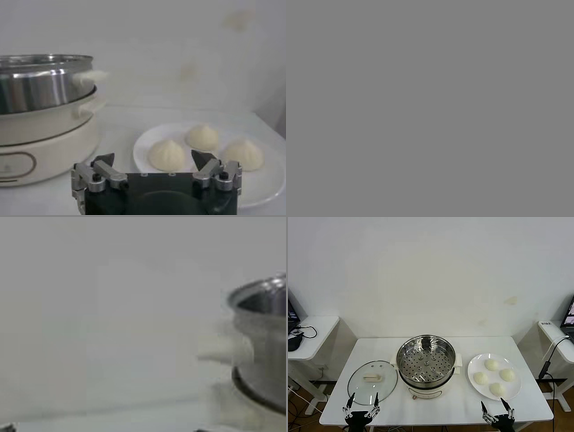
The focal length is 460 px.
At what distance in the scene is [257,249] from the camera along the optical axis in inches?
28.28

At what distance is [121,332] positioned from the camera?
2.455 ft

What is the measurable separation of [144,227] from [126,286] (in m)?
0.10

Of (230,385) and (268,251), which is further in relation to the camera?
(268,251)

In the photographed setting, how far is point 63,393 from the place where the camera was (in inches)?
30.35

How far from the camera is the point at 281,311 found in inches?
19.55

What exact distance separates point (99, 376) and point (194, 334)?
170 mm

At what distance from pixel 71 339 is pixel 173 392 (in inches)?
7.44

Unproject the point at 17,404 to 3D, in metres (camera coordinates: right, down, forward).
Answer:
(-0.218, 0.139, 0.777)

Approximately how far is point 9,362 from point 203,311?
0.33m

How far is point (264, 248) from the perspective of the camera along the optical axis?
718 mm

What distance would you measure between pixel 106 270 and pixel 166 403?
0.776ft

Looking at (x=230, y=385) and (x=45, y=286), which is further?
(x=45, y=286)

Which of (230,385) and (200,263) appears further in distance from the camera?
(200,263)

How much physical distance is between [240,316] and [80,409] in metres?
0.44

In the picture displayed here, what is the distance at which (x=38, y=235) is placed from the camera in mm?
716

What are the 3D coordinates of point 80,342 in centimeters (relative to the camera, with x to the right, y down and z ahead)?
(-10.5, 2.9, 75.3)

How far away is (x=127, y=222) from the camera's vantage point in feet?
2.33

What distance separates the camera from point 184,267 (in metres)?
0.72

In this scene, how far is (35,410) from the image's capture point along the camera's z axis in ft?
2.54

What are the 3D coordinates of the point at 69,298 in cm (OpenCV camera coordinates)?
(-12.1, -4.2, 73.8)
